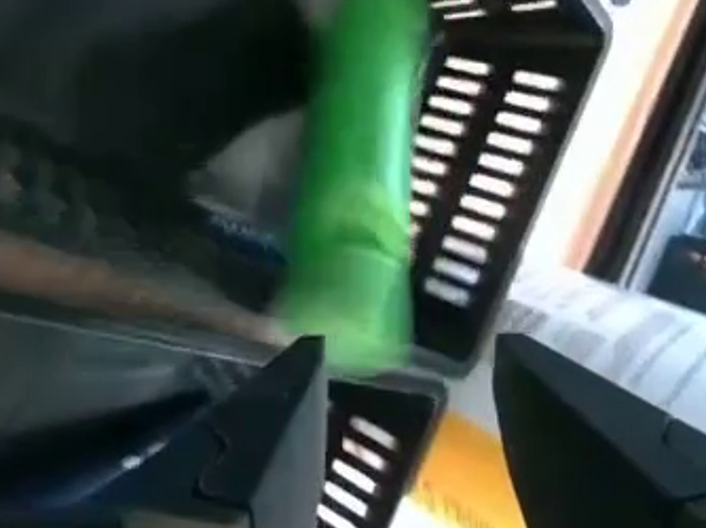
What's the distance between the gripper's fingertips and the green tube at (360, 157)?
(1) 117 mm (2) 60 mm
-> 2
